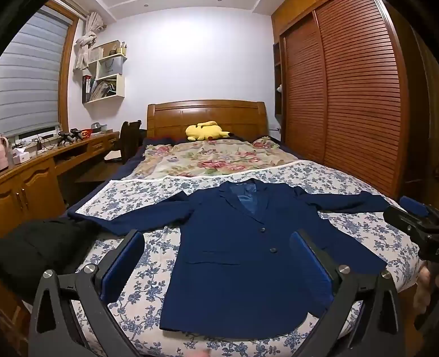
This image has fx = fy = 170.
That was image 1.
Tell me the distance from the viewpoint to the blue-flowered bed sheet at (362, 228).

approx. 0.43 m

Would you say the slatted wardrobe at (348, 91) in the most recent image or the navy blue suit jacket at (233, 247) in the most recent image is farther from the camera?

the slatted wardrobe

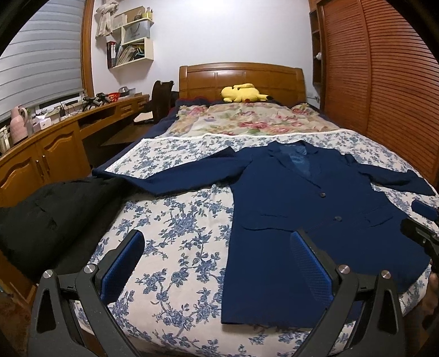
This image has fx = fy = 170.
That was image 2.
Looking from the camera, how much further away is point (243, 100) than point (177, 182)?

approx. 1.17 m

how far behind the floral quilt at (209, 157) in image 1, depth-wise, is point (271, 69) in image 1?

approx. 0.53 m

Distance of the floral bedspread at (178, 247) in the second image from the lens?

approx. 0.29 m

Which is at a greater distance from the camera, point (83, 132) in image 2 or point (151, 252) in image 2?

point (83, 132) in image 2

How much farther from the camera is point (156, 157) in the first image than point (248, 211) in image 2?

1.03 m

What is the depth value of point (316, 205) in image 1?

approx. 0.59 m

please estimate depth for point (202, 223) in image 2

approx. 0.35 m

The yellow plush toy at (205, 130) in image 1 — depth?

approx. 1.84 m

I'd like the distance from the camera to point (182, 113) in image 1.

approx. 1.93 m

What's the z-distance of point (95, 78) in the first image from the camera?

approx. 1.50 m

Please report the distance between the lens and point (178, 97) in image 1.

approx. 1.95 m

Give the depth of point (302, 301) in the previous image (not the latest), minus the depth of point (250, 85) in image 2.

-1.41 m

